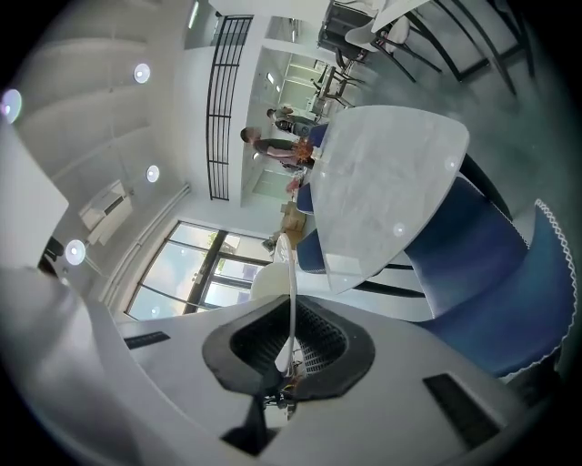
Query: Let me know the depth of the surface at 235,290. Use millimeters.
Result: 3246 mm.
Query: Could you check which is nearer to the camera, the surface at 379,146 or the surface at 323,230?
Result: The surface at 379,146.
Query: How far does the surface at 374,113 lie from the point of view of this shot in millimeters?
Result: 380 mm.
